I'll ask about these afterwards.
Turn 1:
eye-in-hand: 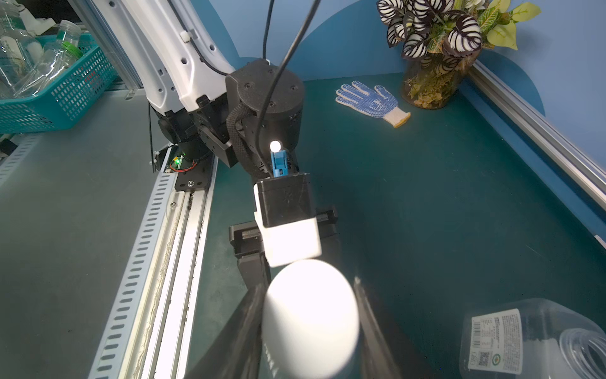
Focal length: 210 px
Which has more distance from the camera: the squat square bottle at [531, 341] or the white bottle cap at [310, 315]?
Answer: squat square bottle
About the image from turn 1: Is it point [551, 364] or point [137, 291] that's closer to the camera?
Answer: point [551, 364]
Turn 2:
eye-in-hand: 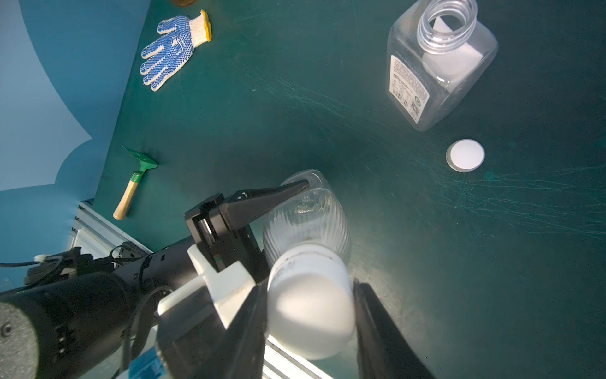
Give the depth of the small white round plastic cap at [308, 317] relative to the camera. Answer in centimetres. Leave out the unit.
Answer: 8.7
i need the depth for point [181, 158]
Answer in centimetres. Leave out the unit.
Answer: 47.1
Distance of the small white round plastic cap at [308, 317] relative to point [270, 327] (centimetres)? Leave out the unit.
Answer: 1.7
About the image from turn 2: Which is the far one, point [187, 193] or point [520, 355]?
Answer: point [187, 193]
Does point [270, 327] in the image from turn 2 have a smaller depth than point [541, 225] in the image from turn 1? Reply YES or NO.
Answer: YES.
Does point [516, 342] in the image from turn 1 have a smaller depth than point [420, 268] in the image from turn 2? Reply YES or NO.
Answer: YES.
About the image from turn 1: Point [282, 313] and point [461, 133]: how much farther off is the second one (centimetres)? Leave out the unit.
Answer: 48.3
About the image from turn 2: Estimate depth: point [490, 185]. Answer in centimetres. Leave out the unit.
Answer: 27.7
